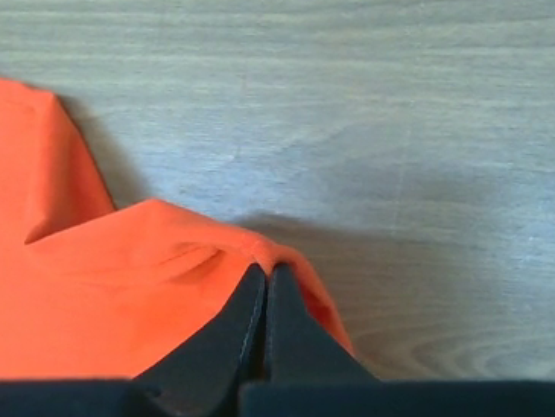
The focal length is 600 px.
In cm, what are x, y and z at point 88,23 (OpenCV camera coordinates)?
(-9.0, -8.8, 28.6)

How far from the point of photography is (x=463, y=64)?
23.8cm

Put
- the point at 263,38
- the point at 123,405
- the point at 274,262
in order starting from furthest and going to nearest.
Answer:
1. the point at 263,38
2. the point at 274,262
3. the point at 123,405

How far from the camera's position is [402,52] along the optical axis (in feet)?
0.802

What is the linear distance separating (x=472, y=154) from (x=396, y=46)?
0.054 meters

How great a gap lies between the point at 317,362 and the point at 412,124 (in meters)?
0.172

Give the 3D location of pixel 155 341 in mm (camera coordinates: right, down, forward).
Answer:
(-52, 57, 261)

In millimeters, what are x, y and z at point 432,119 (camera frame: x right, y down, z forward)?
(62, -36, 240)

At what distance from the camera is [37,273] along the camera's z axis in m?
0.284

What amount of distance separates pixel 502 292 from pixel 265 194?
4.08 inches

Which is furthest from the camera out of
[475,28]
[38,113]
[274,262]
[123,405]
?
[38,113]

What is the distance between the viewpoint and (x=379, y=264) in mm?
243

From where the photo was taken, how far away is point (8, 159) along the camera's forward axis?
11.52 inches

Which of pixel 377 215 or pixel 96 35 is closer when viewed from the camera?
pixel 377 215

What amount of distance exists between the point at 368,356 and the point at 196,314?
72 millimetres

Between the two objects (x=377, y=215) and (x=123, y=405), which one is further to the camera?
(x=377, y=215)

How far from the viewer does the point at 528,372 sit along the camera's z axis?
226 mm

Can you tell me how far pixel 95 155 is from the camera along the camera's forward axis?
0.282 m

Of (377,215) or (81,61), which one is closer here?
(377,215)

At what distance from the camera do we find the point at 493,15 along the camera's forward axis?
0.235 meters

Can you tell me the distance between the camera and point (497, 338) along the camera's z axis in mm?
229

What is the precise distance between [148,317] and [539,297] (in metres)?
0.160

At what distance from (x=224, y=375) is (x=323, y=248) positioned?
169 mm
